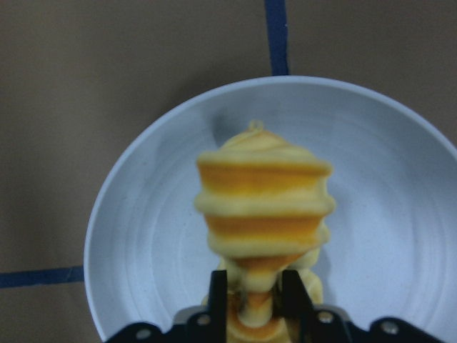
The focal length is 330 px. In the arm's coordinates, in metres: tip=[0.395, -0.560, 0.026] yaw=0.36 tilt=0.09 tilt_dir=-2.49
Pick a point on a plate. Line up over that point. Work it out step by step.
Plate: pixel (388, 259)
Spot straight below the gripper: (254, 291)
Offset right in the image ~ 0.074 m
Offset up in the image ~ 0.005 m
Image right, in the arm's axes = (cos(yaw), sin(yaw)) = (cos(0.36), sin(0.36)) = (0.936, 0.352)
Image up, in the arm's axes = (-sin(yaw), cos(yaw)) = (-0.352, 0.936)
Move = offset right * image right + offset up * image up = 0.074 * (0.936, 0.352) + 0.005 * (-0.352, 0.936) = (0.068, 0.031) m
New position = tip + move = (0.395, -0.560) + (0.068, 0.031) = (0.463, -0.529) m
Length of the move = sqrt(0.068**2 + 0.031**2) = 0.075 m
Lined up before the move (within 0.02 m)? 0.075 >= 0.02, so no
